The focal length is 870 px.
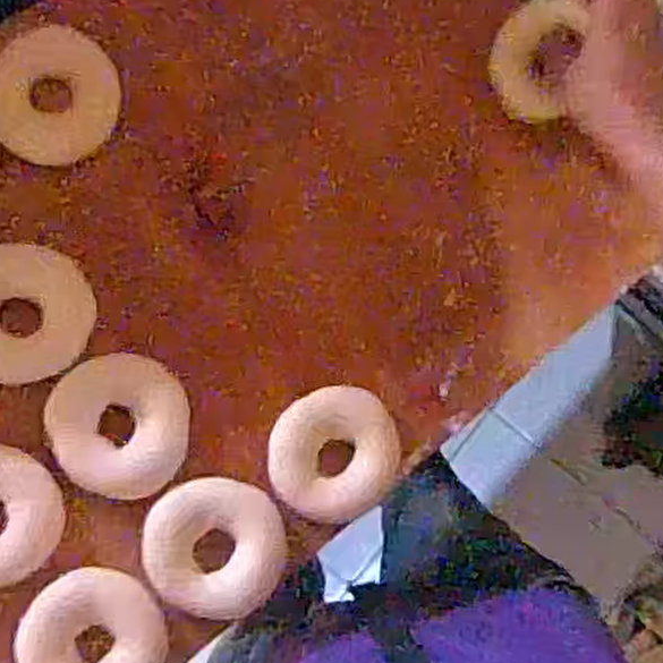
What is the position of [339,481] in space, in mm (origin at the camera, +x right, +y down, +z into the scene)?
(5, 104, 597)

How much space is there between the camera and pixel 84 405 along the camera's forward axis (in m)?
0.584

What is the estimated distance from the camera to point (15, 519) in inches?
22.47

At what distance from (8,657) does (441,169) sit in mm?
458

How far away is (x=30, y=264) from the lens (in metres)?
0.590

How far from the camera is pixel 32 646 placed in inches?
21.51

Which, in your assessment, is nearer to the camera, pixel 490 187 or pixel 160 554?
pixel 160 554

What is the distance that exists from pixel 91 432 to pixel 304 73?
310 mm

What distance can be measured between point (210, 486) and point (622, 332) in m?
0.317

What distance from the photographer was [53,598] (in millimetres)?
555

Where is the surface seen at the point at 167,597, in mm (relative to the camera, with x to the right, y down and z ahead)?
(-107, 174, 564)

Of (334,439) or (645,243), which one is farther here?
(645,243)

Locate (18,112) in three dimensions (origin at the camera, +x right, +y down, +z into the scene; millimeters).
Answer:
(-219, -152, 614)

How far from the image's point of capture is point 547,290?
2.157ft

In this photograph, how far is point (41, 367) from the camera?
0.588 m

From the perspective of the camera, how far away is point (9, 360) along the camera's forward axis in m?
0.583

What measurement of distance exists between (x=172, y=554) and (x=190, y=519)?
25 millimetres

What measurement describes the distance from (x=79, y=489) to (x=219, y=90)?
0.302 metres

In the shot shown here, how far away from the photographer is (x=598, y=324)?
2.117 ft

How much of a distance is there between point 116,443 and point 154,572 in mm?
88
